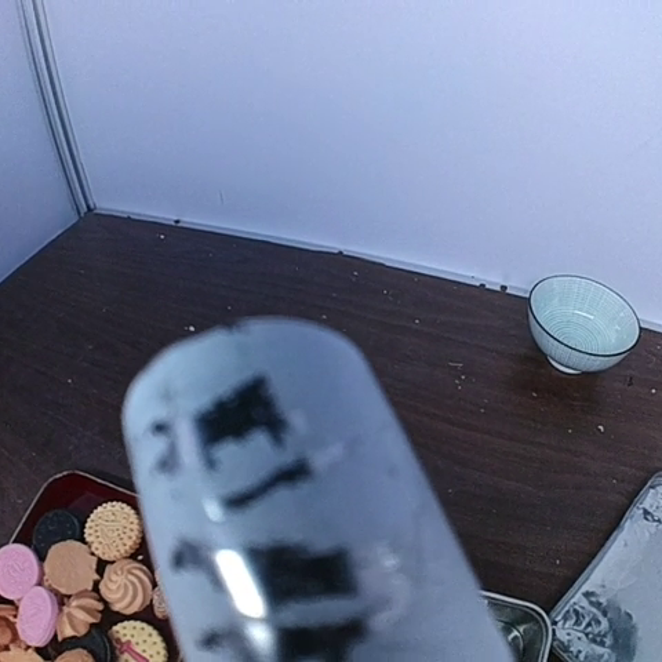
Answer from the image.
### If the nut-flecked cookie at (113,527) must end up exactly halfway across the photo, which way does it travel, right or left?
Right.

### Rotating the image by a full turn, which half holds the dark red tray at (73,490), right or left?
Left.

